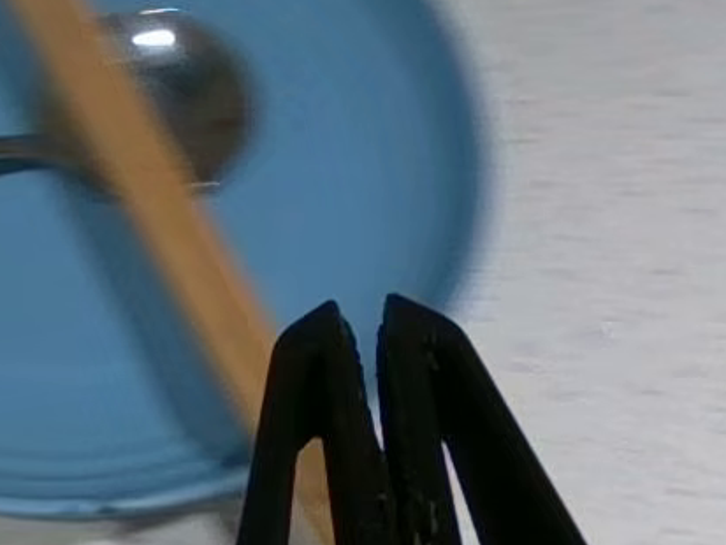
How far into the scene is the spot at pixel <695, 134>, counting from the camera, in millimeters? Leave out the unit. 328
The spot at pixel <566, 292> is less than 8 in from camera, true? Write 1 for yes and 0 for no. 0
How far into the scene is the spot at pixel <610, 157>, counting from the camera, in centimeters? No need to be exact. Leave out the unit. 32
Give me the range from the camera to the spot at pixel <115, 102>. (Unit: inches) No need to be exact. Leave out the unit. 10
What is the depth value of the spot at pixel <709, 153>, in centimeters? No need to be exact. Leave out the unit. 32
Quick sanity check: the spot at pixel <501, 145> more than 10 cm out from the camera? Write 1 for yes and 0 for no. 1
